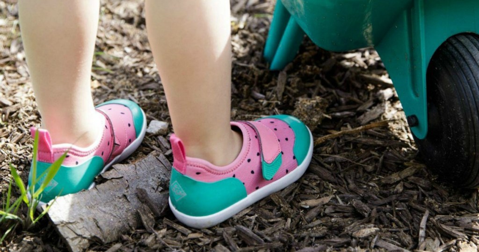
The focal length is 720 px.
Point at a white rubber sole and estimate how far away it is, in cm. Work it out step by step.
Pixel: (245, 200)
Opposite edges: (186, 225), (310, 161)
Size in pixels = √((310 - 186)² + (225 - 161)²) = 140 px
Real size ≈ 12.9 cm
Depth = focal length × real size / size in pixels = 720 × 12.9 / 140 = 66.3 cm
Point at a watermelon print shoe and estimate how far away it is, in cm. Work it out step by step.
Pixel: (243, 175)
Opposite edges: (170, 208), (310, 134)
Size in pixels = √((310 - 170)² + (208 - 134)²) = 158 px
Real size ≈ 14.6 cm
Depth = focal length × real size / size in pixels = 720 × 14.6 / 158 = 66.5 cm
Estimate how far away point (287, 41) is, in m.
0.866
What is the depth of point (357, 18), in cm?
66.3
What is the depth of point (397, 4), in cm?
65.4
